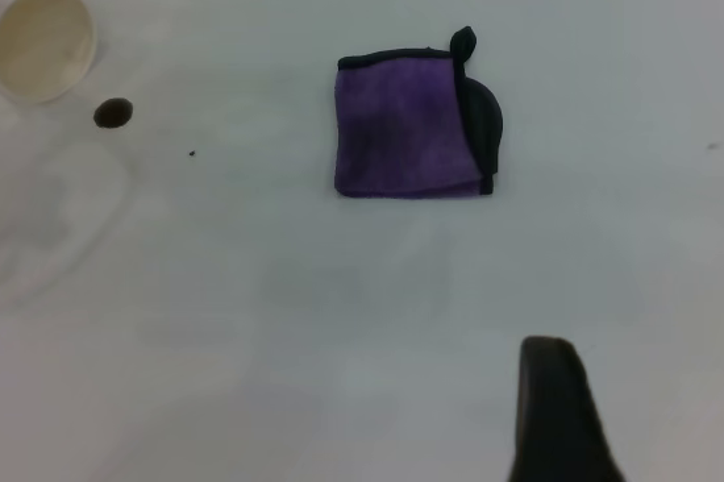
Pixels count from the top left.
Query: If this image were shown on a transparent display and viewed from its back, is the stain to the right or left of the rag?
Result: right
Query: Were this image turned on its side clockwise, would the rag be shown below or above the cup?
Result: below
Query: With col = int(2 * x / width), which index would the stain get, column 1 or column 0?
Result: column 0
